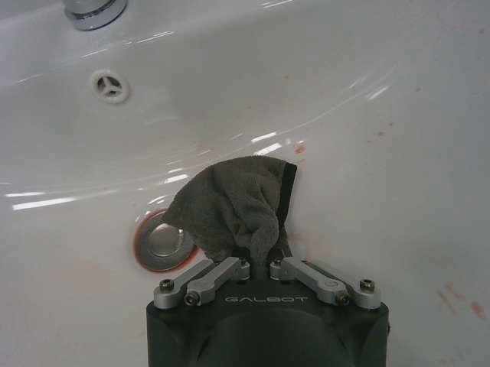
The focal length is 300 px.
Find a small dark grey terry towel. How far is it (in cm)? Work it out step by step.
Position in the image: (233, 204)
Opposite edges: (204, 251), (277, 159)
Span in the image = sqrt((277 - 204)^2 + (251 - 159)^2) = 117 px
True span: about 7.9 cm
Depth = focal length * true span / span in the image = 300 * 7.9 / 117 = 20.3 cm
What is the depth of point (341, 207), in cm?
23.7
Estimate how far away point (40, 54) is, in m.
0.242
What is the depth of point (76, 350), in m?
0.245
